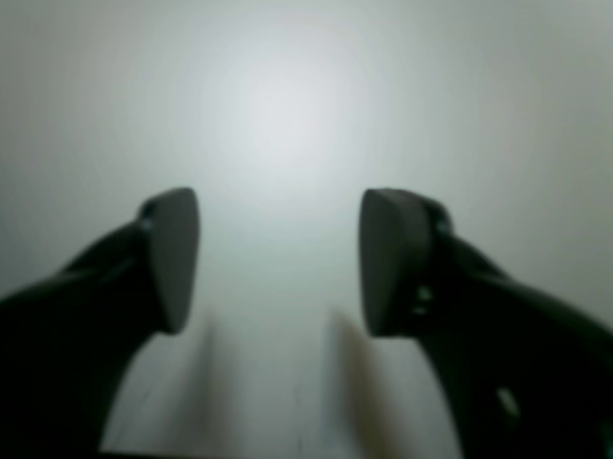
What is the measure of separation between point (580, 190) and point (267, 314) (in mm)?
171

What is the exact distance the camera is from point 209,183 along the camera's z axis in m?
0.192

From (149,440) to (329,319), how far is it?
10.7 cm

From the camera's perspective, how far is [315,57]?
0.209 metres

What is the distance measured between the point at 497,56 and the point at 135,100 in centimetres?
21.4

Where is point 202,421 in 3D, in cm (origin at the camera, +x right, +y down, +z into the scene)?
(-5.1, 9.4, 16.4)

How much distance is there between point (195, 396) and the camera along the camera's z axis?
16.6cm

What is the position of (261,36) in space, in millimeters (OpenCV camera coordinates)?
(-28, -119, 214)

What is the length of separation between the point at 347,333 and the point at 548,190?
0.126 meters

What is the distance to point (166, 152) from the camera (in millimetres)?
197

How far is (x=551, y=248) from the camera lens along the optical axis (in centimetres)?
17.8

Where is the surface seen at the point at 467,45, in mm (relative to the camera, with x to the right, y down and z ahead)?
(93, -107, 208)

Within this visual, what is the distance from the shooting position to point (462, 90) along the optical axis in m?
0.201

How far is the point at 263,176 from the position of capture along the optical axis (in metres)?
0.192

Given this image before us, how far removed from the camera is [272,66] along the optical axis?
209 mm

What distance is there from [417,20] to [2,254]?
0.279 m

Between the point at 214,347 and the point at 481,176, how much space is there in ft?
0.537

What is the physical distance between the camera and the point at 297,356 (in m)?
0.170
